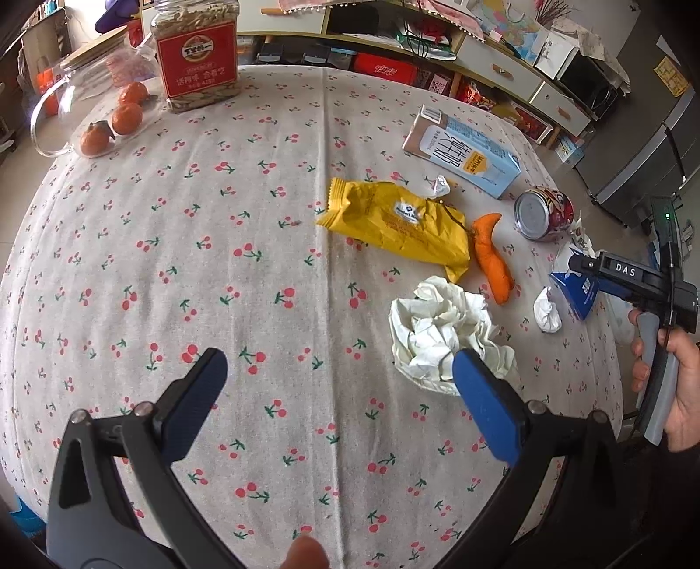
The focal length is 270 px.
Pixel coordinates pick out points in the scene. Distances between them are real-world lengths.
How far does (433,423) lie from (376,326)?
0.078m

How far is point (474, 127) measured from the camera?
1.041 feet

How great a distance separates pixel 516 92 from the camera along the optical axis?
85.7cm

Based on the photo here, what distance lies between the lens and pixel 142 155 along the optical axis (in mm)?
192

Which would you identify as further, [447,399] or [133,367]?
[447,399]

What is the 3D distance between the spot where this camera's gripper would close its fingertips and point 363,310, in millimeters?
47

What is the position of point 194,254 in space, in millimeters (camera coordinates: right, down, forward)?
(-98, -14, 164)

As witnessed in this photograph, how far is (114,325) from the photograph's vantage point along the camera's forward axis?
0.434ft

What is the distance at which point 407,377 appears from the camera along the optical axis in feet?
0.484

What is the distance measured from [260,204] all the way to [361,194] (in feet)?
0.245

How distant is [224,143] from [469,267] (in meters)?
0.242

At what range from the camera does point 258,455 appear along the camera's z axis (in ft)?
0.399

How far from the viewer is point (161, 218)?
170 mm

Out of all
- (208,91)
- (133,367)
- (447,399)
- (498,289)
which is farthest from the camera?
(208,91)

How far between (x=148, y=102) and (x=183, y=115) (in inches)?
3.42

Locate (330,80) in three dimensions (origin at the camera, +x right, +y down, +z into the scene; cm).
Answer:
(-1.1, -25.7, 28.8)

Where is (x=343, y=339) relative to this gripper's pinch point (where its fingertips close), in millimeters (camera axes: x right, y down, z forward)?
(3, 4, 30)

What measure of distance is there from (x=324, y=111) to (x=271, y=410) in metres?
0.280

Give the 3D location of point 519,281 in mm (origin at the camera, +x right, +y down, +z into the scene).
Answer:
(172, 6, 214)

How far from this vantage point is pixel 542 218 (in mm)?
210

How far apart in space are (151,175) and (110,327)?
0.442 ft

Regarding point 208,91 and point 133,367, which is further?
point 208,91

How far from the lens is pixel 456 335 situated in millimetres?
130

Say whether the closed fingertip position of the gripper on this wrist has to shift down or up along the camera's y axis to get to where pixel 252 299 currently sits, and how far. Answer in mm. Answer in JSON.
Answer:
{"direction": "up", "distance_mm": 20}

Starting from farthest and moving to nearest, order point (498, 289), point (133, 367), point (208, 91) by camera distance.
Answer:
1. point (208, 91)
2. point (498, 289)
3. point (133, 367)

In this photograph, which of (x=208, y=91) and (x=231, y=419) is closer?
(x=231, y=419)

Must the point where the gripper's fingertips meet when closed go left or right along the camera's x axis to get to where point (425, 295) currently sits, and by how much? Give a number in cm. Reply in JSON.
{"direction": "right", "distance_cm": 5.9}
